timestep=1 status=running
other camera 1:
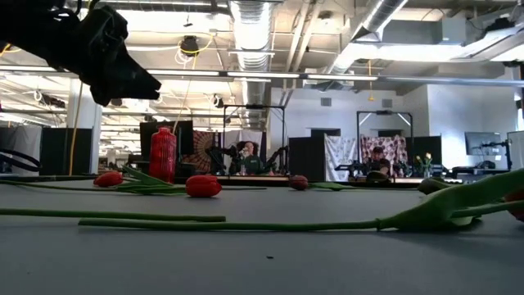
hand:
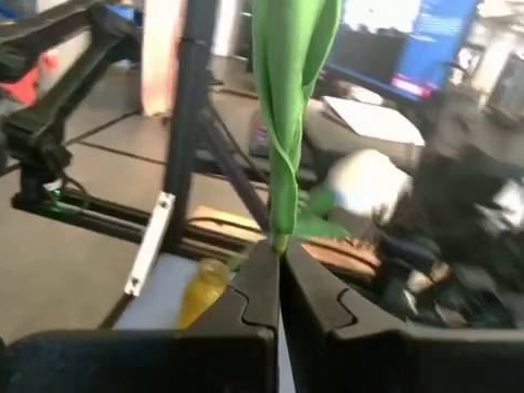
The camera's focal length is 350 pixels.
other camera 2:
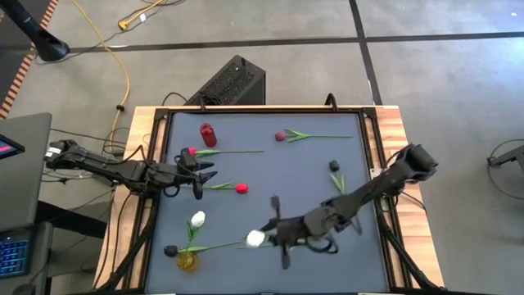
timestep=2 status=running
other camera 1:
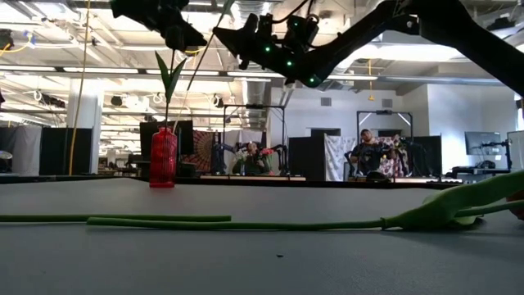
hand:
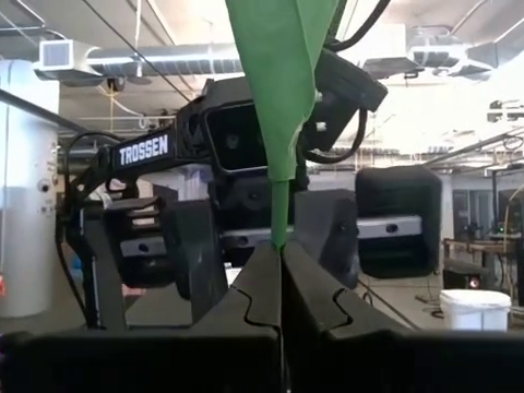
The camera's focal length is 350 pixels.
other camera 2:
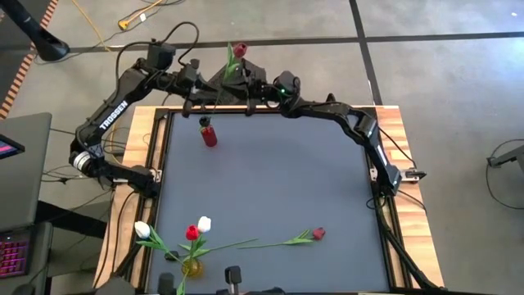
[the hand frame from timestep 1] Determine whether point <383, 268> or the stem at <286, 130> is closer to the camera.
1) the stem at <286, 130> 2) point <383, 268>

1)

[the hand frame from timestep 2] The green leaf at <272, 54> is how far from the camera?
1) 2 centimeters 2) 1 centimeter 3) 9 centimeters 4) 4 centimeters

3)

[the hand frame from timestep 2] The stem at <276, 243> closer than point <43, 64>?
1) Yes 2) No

1)

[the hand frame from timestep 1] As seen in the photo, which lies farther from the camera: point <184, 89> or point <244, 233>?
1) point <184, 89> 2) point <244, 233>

2)

